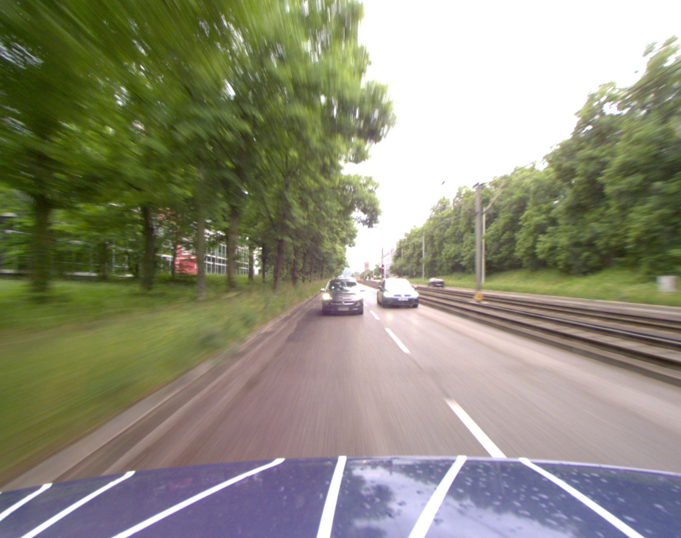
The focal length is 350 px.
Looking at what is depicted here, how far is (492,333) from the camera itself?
32.4 feet

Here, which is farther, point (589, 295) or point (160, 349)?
point (589, 295)

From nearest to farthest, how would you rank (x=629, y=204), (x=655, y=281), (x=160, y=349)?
(x=160, y=349) < (x=655, y=281) < (x=629, y=204)

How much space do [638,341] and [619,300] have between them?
66.0 ft

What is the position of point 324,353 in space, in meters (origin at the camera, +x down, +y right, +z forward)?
(1.85, -0.34, 7.67)

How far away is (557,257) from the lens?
113 feet

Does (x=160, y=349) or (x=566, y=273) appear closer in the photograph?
(x=160, y=349)

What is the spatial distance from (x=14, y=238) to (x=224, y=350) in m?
29.4

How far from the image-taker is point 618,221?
88.9 feet

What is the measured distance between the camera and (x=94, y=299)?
15012 mm

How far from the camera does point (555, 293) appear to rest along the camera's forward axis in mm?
30559

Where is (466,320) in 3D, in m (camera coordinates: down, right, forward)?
(1.86, 4.53, 12.56)

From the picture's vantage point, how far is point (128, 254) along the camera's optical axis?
99.9 ft

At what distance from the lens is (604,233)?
29069 mm

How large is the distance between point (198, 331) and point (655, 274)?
97.4 feet

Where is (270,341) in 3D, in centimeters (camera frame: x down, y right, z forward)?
(188, -181, 907)

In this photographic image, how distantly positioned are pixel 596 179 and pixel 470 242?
2198 cm

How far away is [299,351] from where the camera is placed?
815 cm

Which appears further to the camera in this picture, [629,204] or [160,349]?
[629,204]

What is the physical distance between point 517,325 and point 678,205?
2176 cm

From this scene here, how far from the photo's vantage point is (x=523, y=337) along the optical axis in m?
8.70

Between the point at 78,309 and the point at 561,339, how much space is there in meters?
14.5

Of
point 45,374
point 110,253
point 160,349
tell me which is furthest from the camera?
point 110,253
